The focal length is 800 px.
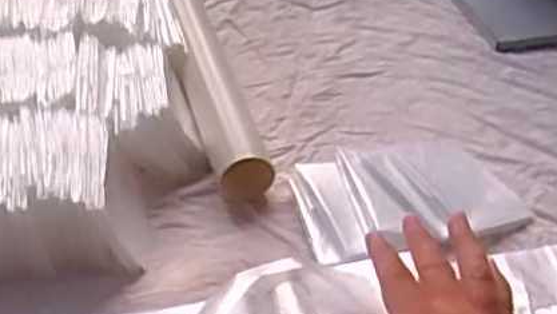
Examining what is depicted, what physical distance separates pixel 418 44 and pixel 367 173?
205mm

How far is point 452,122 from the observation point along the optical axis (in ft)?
2.053

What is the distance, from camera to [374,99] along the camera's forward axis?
0.645 metres

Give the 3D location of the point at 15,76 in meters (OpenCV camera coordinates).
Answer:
(-0.180, -0.055, 0.537)

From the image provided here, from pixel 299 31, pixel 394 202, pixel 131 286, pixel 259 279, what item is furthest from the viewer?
pixel 299 31

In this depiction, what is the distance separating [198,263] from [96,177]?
85 millimetres

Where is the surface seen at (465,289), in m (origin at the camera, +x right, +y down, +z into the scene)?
(0.095, 0.068, 0.419)

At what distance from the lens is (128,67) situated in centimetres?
56.1

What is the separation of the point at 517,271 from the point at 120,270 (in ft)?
0.801

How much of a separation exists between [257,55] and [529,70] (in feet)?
0.739

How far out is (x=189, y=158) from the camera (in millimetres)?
553

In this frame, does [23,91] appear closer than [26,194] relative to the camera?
No

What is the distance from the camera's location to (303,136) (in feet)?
1.976

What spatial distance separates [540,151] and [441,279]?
214 mm

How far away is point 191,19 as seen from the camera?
657mm

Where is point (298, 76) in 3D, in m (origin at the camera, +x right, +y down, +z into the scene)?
(0.016, -0.066, 0.660)

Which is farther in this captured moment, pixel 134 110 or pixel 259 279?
pixel 134 110

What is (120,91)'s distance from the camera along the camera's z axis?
1.775 ft

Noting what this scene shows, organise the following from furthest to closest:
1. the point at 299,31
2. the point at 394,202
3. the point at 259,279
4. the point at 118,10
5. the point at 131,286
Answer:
the point at 299,31 > the point at 118,10 > the point at 394,202 > the point at 131,286 > the point at 259,279

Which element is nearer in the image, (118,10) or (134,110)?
(134,110)

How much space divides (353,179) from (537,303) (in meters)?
0.137

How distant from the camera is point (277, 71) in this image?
66.7 centimetres

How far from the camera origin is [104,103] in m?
0.531
